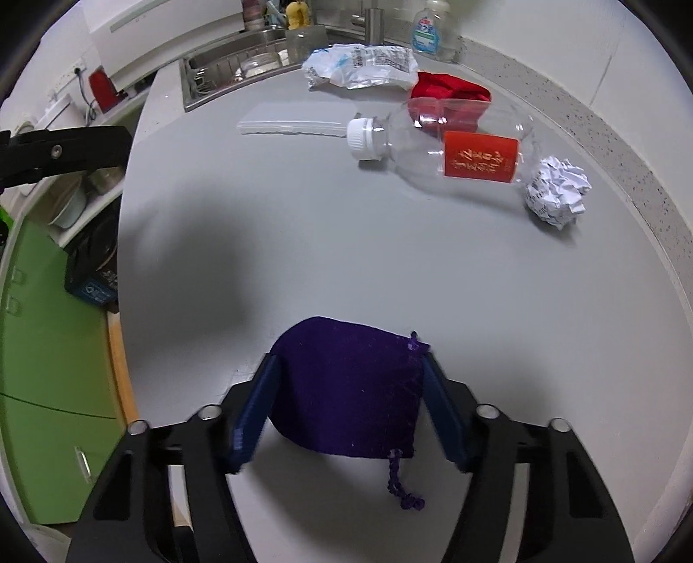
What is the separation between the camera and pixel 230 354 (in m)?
0.13

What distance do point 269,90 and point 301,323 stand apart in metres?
0.31

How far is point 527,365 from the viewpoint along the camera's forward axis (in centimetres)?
11.9

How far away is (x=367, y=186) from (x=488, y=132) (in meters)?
0.09

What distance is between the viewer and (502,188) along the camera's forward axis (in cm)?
17.1

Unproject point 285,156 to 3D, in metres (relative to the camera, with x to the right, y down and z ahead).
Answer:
(-0.051, -0.109, 0.187)

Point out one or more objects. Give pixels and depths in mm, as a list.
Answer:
- crumpled plastic wrapper (360, 65): 195 mm
- crumpled paper ball (556, 197): 123 mm
- red label (451, 147): 127 mm
- grey counter (302, 243): 152 mm
- purple drawstring pouch (346, 399): 111 mm
- red cloth pouch (451, 92): 149 mm

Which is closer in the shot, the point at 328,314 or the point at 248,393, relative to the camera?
the point at 248,393

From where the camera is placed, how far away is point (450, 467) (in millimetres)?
101

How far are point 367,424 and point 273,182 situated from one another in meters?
0.16

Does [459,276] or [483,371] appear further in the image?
[459,276]

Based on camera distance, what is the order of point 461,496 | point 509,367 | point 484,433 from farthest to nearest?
point 509,367, point 461,496, point 484,433

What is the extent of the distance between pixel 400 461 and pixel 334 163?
0.19 meters

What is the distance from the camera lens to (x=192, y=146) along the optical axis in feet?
0.68

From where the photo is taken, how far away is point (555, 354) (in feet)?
0.39

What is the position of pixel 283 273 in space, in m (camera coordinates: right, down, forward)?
(-0.037, -0.011, 0.144)

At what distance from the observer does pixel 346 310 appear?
135 mm

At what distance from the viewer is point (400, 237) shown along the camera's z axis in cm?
15.2
